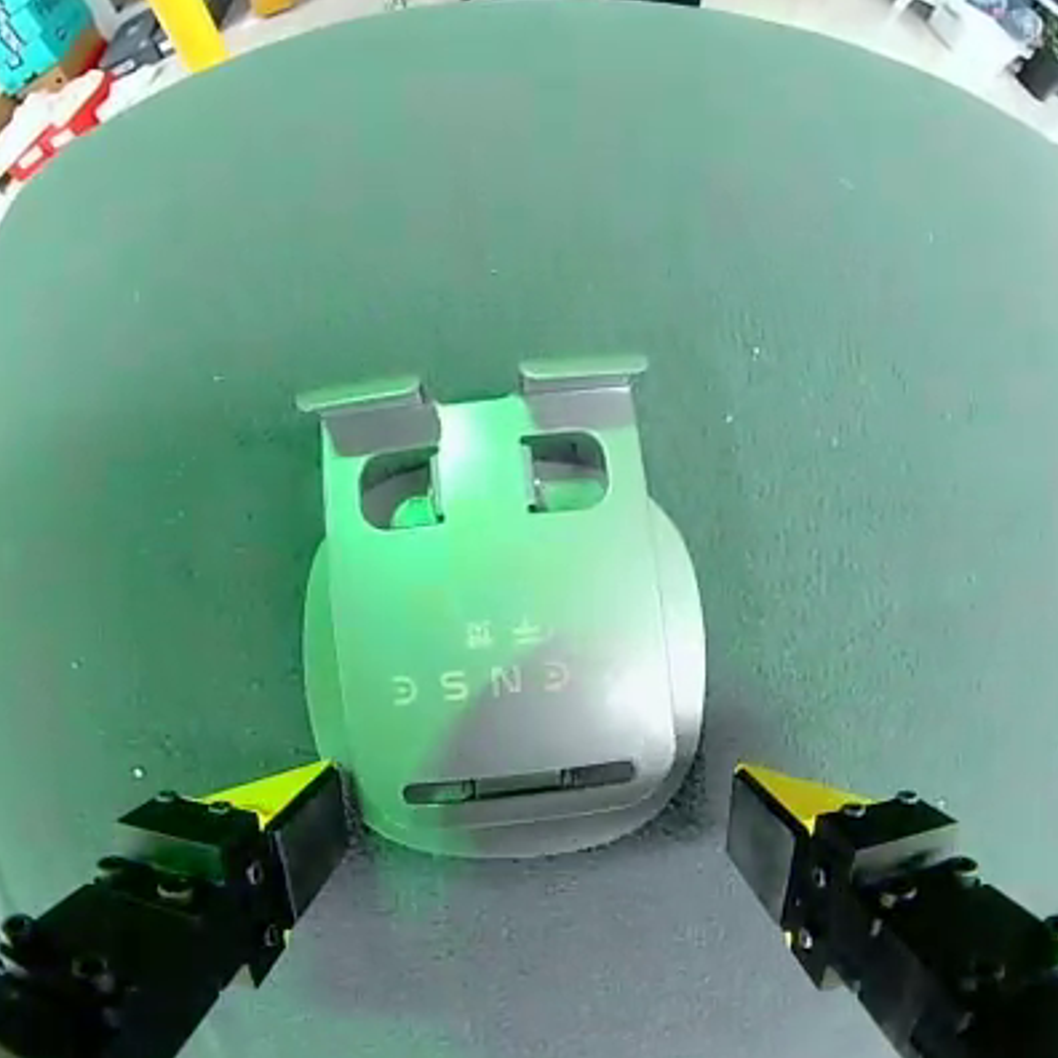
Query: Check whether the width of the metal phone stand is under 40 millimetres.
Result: No
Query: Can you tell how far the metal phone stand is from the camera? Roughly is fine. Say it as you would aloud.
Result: Ninety-five millimetres
